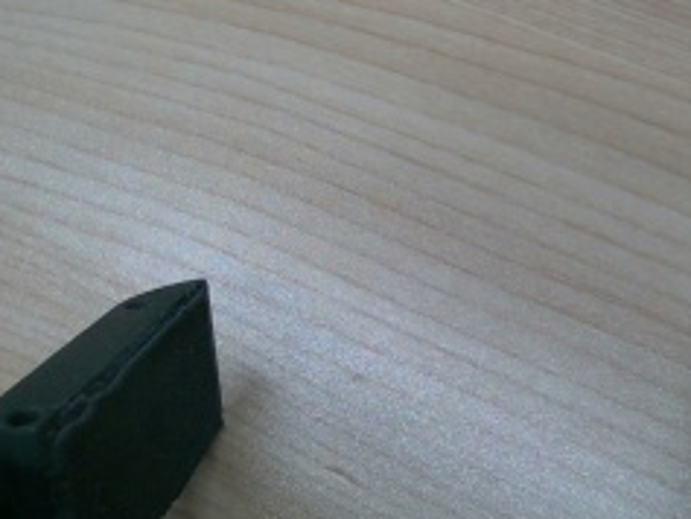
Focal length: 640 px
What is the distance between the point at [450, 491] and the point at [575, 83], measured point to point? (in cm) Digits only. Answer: 8.6
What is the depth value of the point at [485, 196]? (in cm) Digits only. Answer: 11.8
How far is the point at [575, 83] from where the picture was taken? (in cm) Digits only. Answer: 12.8
